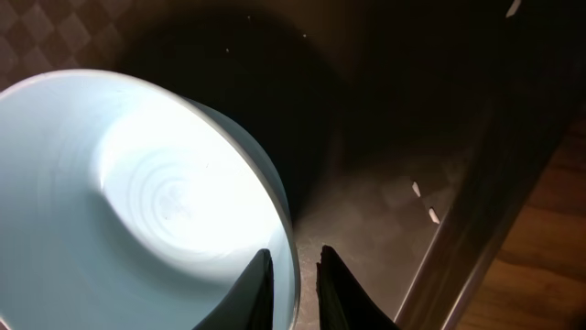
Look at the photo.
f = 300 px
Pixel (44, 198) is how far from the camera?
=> roughly 11.5 cm
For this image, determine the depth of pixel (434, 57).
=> roughly 10.6 cm
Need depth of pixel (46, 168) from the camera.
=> roughly 11.2 cm
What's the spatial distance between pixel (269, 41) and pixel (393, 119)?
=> roughly 5.6 cm
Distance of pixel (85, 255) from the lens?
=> roughly 12.5 cm
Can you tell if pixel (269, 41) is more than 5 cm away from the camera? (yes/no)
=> yes
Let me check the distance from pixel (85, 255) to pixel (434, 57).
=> roughly 16.0 cm
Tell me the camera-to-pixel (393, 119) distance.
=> roughly 11.4 cm
